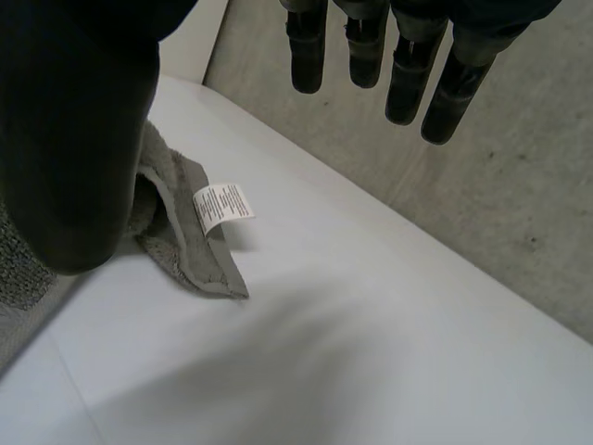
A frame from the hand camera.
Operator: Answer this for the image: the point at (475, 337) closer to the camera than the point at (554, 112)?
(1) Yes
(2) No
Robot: 1
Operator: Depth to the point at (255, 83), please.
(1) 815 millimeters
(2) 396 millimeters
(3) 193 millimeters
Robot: 1
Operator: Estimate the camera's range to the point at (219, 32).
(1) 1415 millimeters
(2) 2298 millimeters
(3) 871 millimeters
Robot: 3
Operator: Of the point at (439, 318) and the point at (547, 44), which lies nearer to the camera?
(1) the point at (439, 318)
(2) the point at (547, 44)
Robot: 1
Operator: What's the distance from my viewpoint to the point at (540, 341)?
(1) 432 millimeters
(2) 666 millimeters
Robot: 1
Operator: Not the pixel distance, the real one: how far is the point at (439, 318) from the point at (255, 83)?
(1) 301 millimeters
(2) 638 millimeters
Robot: 2
